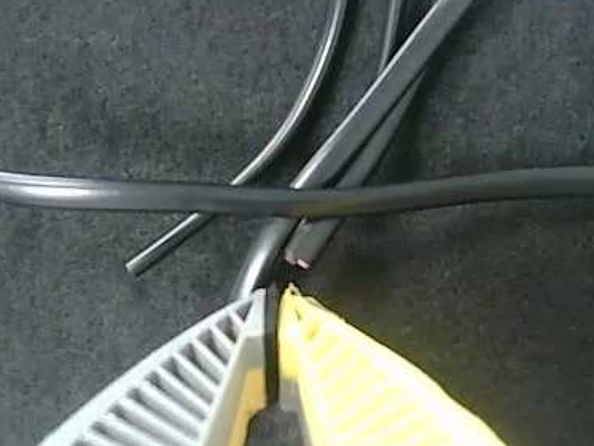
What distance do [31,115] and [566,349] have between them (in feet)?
0.38

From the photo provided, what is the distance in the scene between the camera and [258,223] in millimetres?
141

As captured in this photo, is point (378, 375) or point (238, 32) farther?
point (238, 32)

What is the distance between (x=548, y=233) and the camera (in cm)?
12.5

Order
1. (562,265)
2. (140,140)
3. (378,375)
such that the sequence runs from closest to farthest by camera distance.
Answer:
(378,375) < (562,265) < (140,140)

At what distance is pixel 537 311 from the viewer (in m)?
0.13

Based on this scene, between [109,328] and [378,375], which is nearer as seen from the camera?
[378,375]

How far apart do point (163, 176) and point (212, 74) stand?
0.02 metres

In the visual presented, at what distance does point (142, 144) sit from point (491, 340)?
0.08 meters

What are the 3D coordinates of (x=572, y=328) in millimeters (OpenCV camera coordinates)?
(47, 18, 125)

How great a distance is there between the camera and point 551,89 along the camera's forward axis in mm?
125

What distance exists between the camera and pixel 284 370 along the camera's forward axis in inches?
4.63

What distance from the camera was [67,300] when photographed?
152mm

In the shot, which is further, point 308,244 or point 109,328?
point 109,328

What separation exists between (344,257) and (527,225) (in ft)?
0.11

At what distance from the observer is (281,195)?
0.380 feet

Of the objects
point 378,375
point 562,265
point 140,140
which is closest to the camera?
point 378,375

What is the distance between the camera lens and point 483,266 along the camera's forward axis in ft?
0.42

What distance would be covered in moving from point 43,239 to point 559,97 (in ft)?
0.35

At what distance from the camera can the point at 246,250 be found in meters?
0.14

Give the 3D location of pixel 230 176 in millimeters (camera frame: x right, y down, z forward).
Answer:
(-13, -9, 141)

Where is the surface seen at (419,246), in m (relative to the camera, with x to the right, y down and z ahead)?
(0.022, 0.004, 0.132)

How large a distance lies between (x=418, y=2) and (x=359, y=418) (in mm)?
75
